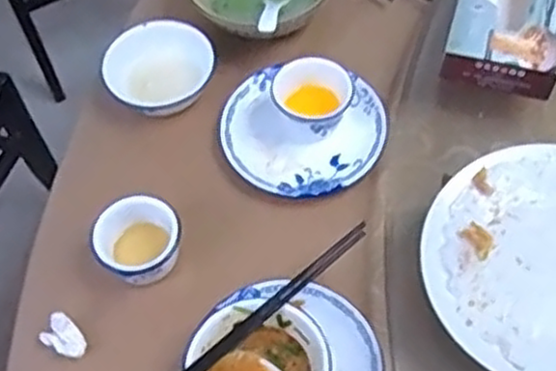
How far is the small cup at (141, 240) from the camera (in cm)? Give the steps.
Endpoints: (89, 240), (180, 240)
Physical size ≈ 8.1 cm
Apparent size = 180 - 89 = 91 px
Focal length ≈ 750 px
Distance from the camera = focal length · physical size / apparent size = 750 · 8.1 / 91 = 66.8 cm
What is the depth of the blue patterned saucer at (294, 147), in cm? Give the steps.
Endpoints: (218, 132), (388, 132)
Physical size ≈ 16.9 cm
Apparent size = 388 - 218 = 170 px
Distance from the camera = focal length · physical size / apparent size = 750 · 16.9 / 170 = 74.6 cm
